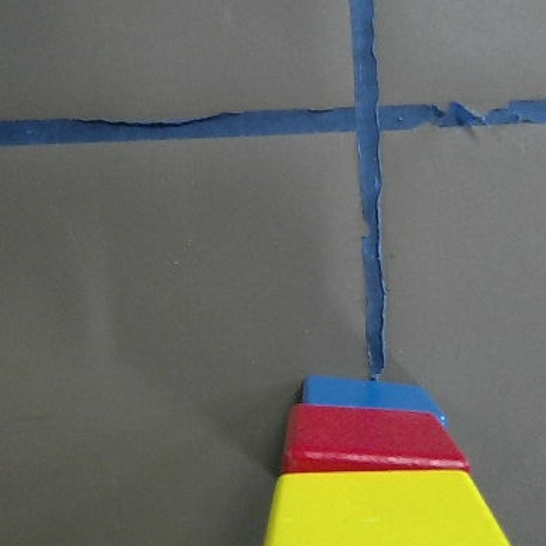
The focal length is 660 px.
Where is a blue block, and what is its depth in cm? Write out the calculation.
Pixel: (325, 390)
Edges: (305, 386), (438, 406)
Span in pixels = √((438 − 305)² + (406 − 386)²) = 134 px
True span ≈ 5.1 cm
Distance from the camera = focal length × true span / span in pixels = 660 × 5.1 / 134 = 25.1 cm
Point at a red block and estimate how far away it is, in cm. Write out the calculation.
Pixel: (328, 438)
Edges: (287, 438), (450, 438)
Span in pixels = 450 − 287 = 163 px
True span ≈ 5.1 cm
Distance from the camera = focal length × true span / span in pixels = 660 × 5.1 / 163 = 20.7 cm
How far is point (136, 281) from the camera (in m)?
0.264
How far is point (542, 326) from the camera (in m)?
0.274
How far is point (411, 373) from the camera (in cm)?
27.2
